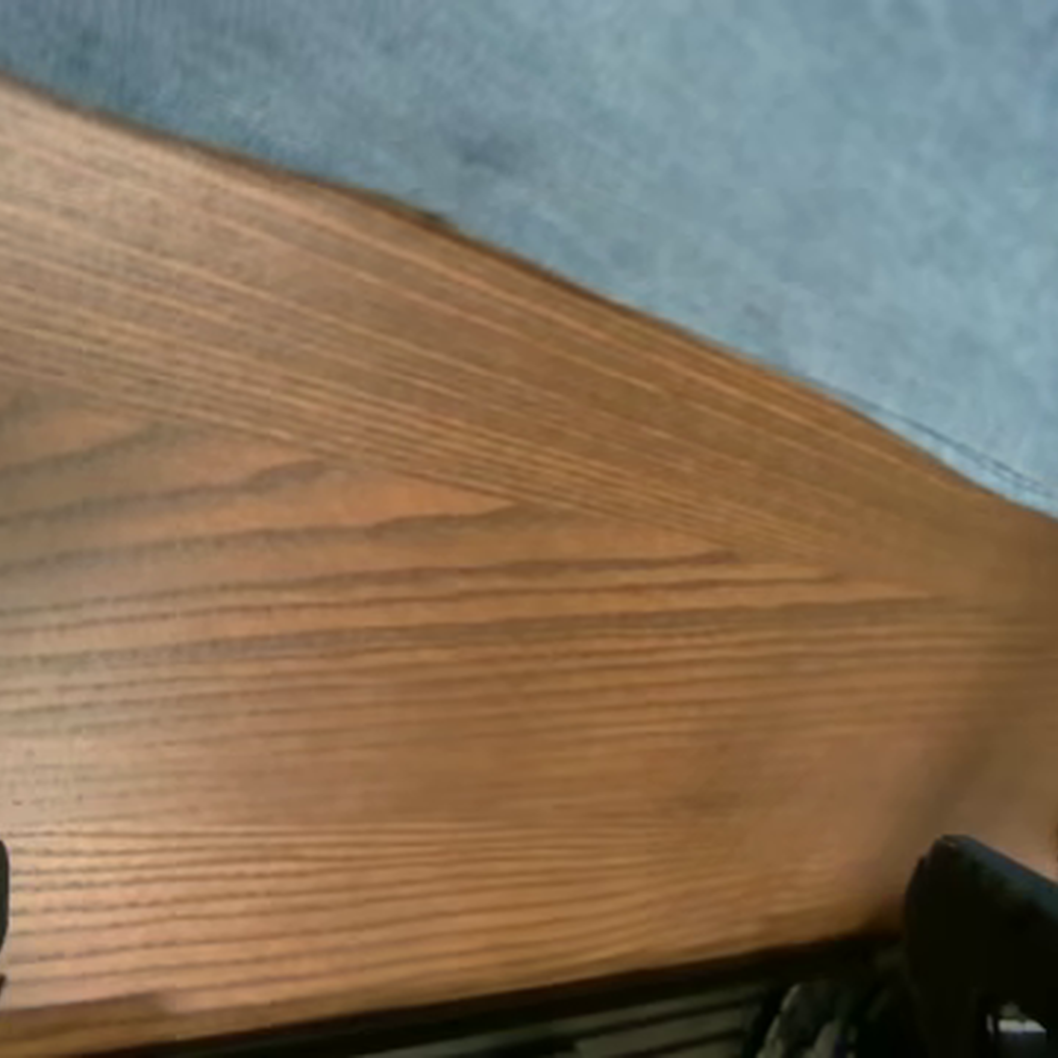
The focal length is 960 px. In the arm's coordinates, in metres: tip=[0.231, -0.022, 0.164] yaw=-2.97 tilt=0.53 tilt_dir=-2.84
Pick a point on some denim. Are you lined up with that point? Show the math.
Denim: at (886, 186)
Going straight down, the gripper lands at: (102, 428)
Gap right in the image ≈ 0.275 m
Gap up in the image ≈ 0.054 m
Image right, in the arm's axes = (cos(yaw), sin(yaw)) = (cos(-2.97), sin(-2.97)) = (-0.985, -0.171)
Image up, in the arm's axes = (-sin(yaw), cos(yaw)) = (0.171, -0.985)
Move = gap right * image right + gap up * image up = 0.275 * (-0.985, -0.171) + 0.054 * (0.171, -0.985) = (-0.262, -0.100) m
New position = tip + move = (0.231, -0.022) + (-0.262, -0.100) = (-0.031, -0.122) m
Length of the move = sqrt((-0.262)^2 + (-0.100)^2) = 0.280 m
Lined up (within 0.02 m)? 0.280 >= 0.02, so no
